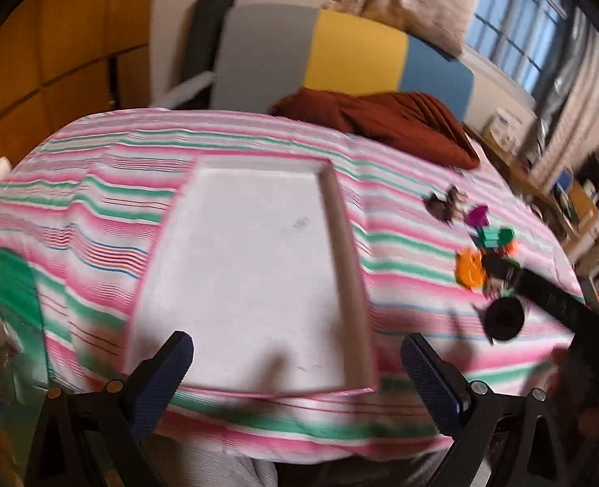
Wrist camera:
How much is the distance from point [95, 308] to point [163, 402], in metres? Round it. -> Around 0.19 m.
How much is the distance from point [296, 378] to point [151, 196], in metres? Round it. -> Around 0.29 m.
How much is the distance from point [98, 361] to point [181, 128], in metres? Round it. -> Around 0.44 m.
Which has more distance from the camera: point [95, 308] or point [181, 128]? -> Point [181, 128].
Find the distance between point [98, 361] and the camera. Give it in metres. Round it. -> Around 0.15 m.
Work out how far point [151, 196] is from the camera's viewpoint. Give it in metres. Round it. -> Around 0.30 m.
